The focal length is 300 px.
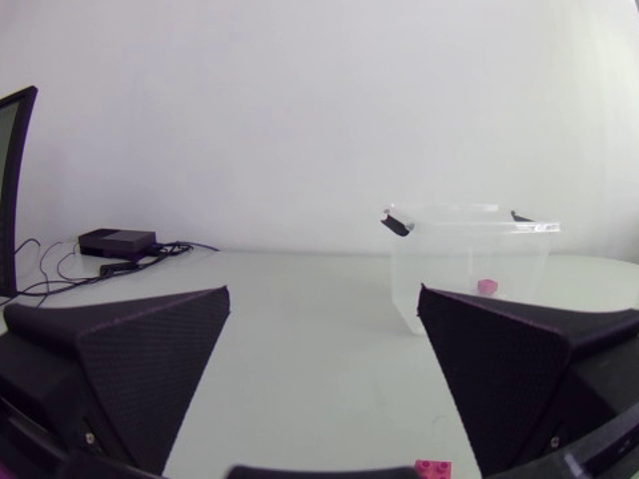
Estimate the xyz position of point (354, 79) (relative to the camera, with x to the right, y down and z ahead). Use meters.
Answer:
(0.091, -0.411, 0.695)

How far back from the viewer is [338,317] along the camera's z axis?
19.29 inches

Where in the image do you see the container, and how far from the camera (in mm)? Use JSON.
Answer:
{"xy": [475, 253], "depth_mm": 378}

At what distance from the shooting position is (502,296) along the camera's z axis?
41.7 centimetres

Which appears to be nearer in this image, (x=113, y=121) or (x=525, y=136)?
(x=525, y=136)

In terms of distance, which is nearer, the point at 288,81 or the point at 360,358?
the point at 360,358

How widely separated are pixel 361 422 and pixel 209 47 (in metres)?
0.910

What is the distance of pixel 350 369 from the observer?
35.9 centimetres

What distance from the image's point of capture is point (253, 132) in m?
0.747

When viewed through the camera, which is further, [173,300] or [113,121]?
[113,121]

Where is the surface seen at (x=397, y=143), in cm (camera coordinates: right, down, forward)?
(20.2, -24.7, 73.3)

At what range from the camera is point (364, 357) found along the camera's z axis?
38.4 cm

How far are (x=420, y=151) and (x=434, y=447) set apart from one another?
0.686 metres

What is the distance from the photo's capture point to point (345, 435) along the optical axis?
0.252 metres

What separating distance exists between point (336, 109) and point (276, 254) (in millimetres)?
415

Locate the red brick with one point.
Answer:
[433,467]

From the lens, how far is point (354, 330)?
45.0 cm

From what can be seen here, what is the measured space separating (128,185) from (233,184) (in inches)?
14.64

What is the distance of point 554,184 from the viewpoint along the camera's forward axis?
0.725 metres
